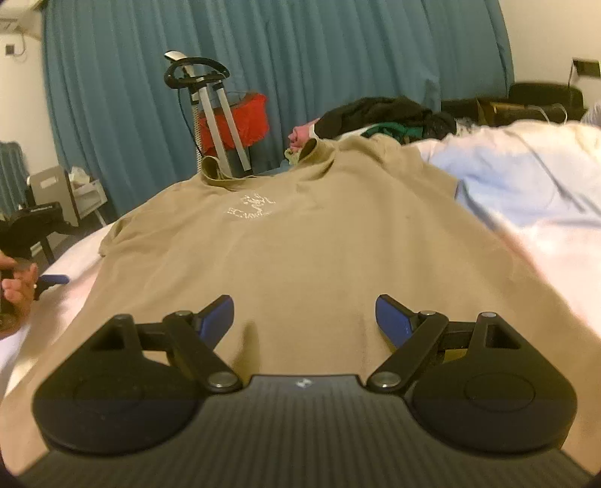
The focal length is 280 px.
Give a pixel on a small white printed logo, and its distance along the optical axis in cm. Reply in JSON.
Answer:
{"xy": [254, 204], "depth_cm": 35.4}

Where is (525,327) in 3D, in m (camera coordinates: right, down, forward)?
(0.135, 0.058, 0.125)

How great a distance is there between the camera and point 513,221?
212 millimetres

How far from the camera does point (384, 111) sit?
0.97m

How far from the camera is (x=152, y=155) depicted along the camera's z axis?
1.39 metres

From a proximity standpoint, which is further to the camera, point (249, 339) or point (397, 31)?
point (397, 31)

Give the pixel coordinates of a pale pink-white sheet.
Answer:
(556, 240)

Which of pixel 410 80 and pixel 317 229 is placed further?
pixel 410 80

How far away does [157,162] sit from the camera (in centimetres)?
140.8

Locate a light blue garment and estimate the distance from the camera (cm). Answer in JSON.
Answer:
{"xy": [526, 176], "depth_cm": 28.1}

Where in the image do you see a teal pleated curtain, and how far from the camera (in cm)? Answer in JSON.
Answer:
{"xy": [338, 56], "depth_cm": 122.6}

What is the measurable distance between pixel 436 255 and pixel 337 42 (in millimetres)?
1409

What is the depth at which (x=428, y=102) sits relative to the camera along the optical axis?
124.8cm

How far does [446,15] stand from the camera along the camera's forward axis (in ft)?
3.54

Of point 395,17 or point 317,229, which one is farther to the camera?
point 395,17

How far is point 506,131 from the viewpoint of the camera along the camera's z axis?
41.2 centimetres

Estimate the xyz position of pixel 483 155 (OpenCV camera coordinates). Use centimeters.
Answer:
(27.5, -11.9, 35.4)

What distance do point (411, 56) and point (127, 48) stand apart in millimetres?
1601

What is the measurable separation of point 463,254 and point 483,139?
0.34m

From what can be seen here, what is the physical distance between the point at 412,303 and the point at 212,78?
1.06 m

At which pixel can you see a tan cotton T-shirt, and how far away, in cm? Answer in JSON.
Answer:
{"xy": [300, 240], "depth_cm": 26.2}

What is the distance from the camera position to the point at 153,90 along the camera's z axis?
1.24 meters
